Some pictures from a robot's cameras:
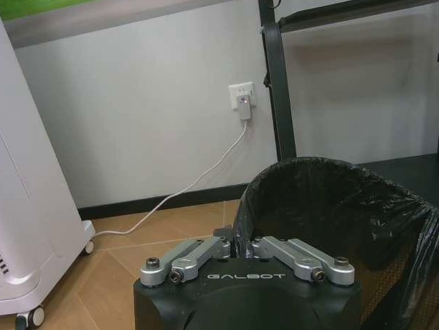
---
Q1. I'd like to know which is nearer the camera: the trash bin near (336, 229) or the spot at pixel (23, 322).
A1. Going with the trash bin near (336, 229).

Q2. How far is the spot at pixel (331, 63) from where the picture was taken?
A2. It's about 37.4 inches away.

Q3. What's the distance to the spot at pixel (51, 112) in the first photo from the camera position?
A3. The camera is 41.7 inches from the spot at pixel (51, 112) in the first photo.

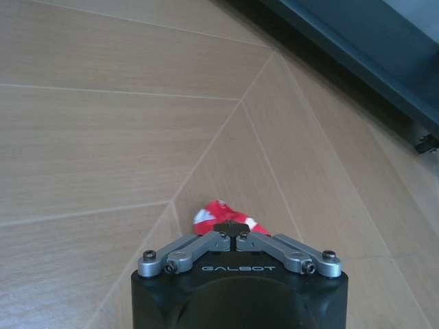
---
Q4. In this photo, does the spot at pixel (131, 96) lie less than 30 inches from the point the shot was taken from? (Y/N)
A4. Y

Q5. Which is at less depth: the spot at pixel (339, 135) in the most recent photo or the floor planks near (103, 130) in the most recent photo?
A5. The floor planks near (103, 130) in the most recent photo is nearer.

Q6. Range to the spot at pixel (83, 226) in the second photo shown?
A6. I'd estimate 9.0 inches.

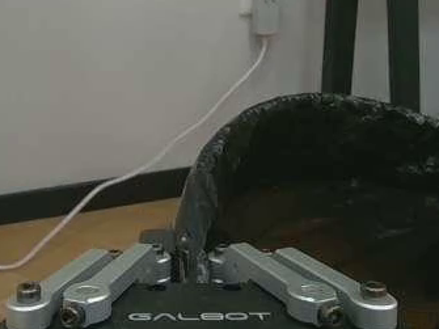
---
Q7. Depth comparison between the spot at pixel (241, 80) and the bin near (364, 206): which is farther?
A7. The farther one is the spot at pixel (241, 80).

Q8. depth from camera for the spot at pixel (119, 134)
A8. About 38.0 inches from the camera.

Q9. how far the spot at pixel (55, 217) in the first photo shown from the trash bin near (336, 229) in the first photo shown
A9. Best guess: 30.2 inches.

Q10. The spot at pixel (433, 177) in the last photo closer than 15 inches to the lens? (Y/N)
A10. Y

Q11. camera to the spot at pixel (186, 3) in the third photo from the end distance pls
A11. Its depth is about 35.9 inches.

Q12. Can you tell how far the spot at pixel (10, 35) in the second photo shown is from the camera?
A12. Estimated at 11.4 inches.

